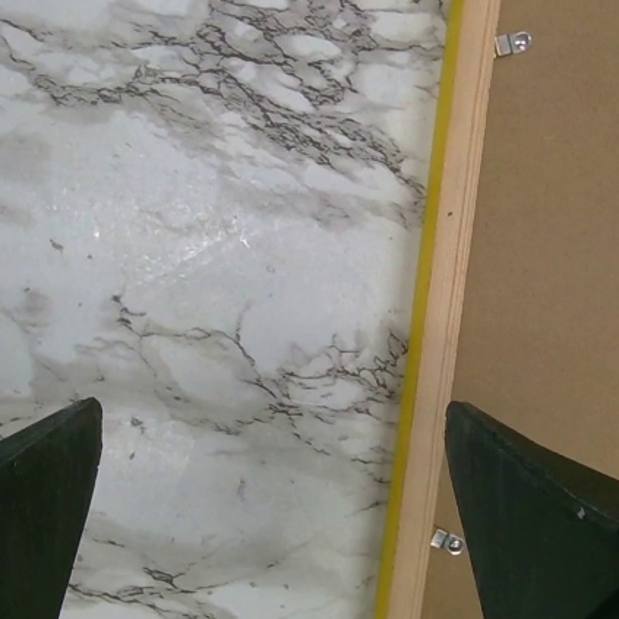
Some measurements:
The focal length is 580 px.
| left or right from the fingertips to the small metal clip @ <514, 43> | Right. |
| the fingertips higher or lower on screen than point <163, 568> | Higher. |
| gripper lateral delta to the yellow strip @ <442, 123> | 0.07 metres right. |
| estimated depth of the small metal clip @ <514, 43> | 0.23 metres. |
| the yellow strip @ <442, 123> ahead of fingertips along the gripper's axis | 0.14 metres. |
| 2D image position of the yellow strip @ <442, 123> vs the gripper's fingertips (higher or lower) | Higher. |
